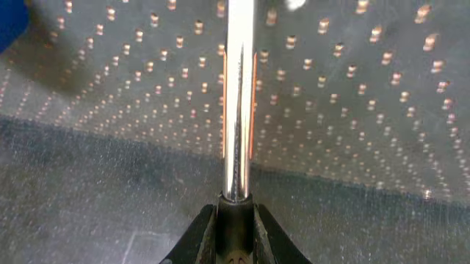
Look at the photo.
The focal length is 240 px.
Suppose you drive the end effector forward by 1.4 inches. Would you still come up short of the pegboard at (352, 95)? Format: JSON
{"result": true}
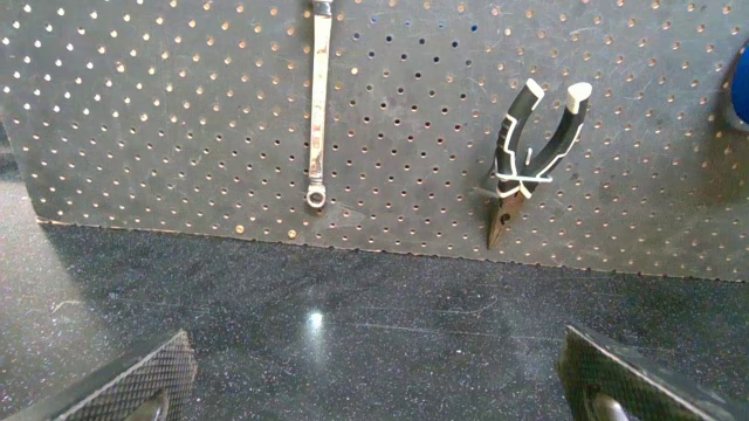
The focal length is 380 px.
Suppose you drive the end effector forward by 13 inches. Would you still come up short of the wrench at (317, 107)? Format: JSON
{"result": false}
